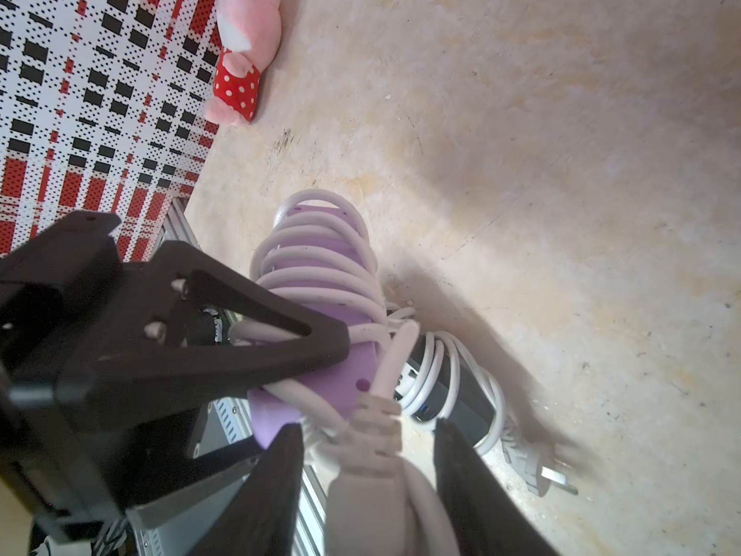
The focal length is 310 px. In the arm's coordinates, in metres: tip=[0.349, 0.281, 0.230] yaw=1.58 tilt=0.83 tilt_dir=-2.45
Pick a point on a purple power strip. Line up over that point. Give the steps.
Purple power strip: at (337, 382)
Spot straight below the gripper: (366, 450)
Gap right in the picture ~ -0.024 m
Gap up in the picture ~ 0.013 m
Picture right, in the arm's axes = (cos(yaw), sin(yaw)) = (cos(1.58), sin(1.58)) = (-0.009, 1.000)
Picture up, in the arm's axes = (-sin(yaw), cos(yaw)) = (-1.000, -0.009)
Move = gap right * picture right + gap up * picture up = -0.024 * (-0.009, 1.000) + 0.013 * (-1.000, -0.009) = (-0.013, -0.024) m
New position = tip + move = (0.349, 0.281) + (-0.013, -0.024) = (0.336, 0.257) m
Length of the move = sqrt((-0.013)**2 + (-0.024)**2) = 0.027 m
Lined up before moving (within 0.02 m)? 0.027 >= 0.02, so no
